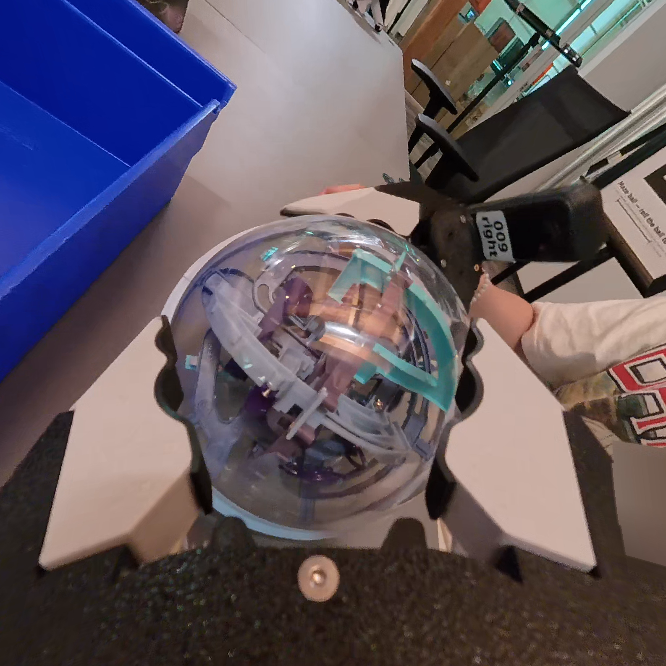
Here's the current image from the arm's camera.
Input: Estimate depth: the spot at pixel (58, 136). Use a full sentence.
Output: From the viewpoint of this photo, the spot at pixel (58, 136) is 9.8 in away.
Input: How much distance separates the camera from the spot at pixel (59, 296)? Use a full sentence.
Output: The z-distance from the camera to the spot at pixel (59, 296) is 6.2 in.
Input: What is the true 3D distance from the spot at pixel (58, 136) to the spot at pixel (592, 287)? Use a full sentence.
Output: The Euclidean distance from the spot at pixel (58, 136) to the spot at pixel (592, 287) measures 127.0 in.
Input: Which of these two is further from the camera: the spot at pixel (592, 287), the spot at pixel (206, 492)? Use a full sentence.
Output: Of the spot at pixel (592, 287) and the spot at pixel (206, 492), the more distant from the viewpoint is the spot at pixel (592, 287).
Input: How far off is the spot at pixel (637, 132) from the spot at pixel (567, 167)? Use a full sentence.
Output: distance from the spot at pixel (567, 167) to the spot at pixel (637, 132) is roughly 20.2 in
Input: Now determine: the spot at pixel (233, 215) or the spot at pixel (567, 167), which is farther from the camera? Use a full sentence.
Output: Between the spot at pixel (233, 215) and the spot at pixel (567, 167), the greater distance from the camera belongs to the spot at pixel (567, 167).
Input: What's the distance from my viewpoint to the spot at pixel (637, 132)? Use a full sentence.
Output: The spot at pixel (637, 132) has a depth from the camera of 123.8 in.
